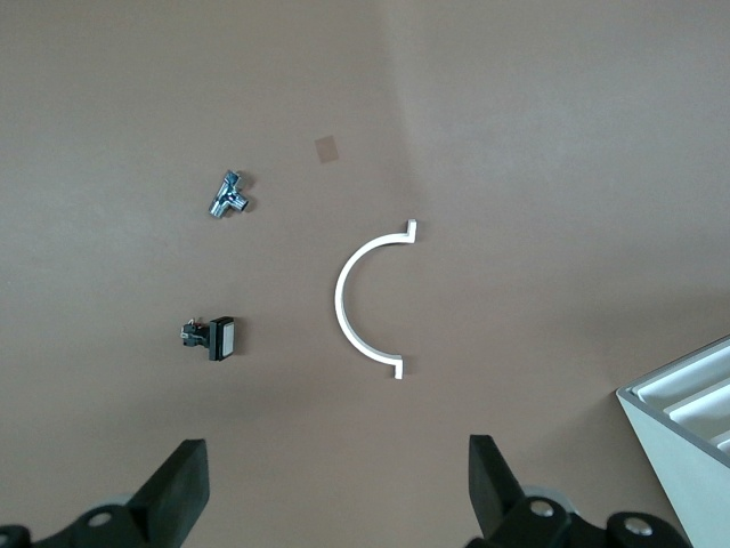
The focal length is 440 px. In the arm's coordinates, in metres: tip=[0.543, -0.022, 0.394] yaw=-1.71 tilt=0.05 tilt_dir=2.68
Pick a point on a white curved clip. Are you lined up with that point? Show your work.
White curved clip: at (394, 360)
Spot straight below the gripper: (365, 286)
Offset right in the image ≈ 0.034 m
Offset up in the image ≈ -0.090 m
Image right, in the arm's axes = (cos(yaw), sin(yaw)) = (cos(-1.71), sin(-1.71)) = (-0.139, -0.990)
Image up, in the arm's axes = (-sin(yaw), cos(yaw)) = (0.990, -0.139)
Move = offset right · image right + offset up · image up = 0.034 · (-0.139, -0.990) + (-0.090) · (0.990, -0.139) = (-0.094, -0.021) m
Target = tip + move = (0.543, -0.022) + (-0.094, -0.021) = (0.449, -0.043) m
Length of the move = √((-0.094)² + (-0.021)²) = 0.096 m
Lined up (within 0.02 m)? 0.096 ≥ 0.02, so no
